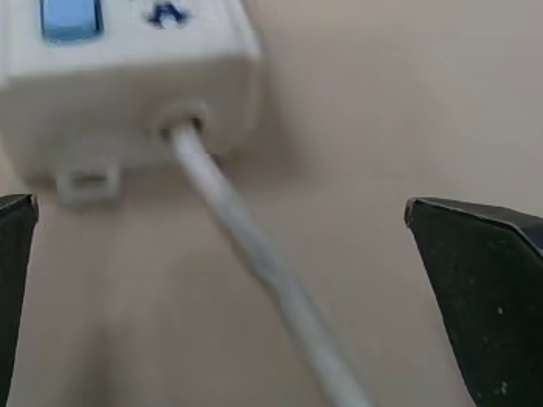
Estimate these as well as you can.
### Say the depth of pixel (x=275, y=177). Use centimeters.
Roughly 15.4 centimeters.

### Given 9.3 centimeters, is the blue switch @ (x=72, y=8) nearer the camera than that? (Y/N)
N.

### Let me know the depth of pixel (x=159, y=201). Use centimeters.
Roughly 14.6 centimeters.

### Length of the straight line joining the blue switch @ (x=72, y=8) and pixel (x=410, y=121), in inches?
Roughly 3.7 inches.

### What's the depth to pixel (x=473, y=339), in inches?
Roughly 3.6 inches.

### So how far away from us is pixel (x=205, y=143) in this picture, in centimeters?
Roughly 14.3 centimeters.

